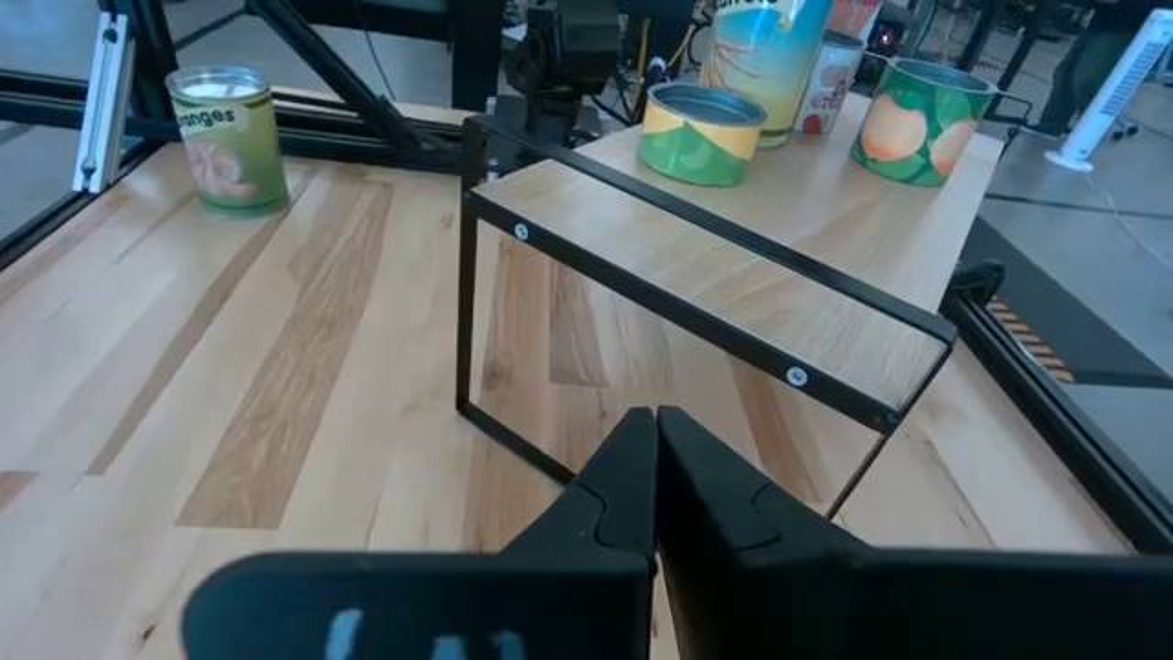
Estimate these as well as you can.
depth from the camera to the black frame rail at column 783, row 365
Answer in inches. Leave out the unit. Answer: 8.5
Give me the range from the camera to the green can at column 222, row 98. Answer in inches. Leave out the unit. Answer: 16.8
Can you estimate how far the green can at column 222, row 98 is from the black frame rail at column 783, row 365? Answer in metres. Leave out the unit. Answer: 0.438
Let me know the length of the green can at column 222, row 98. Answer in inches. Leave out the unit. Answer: 4.4
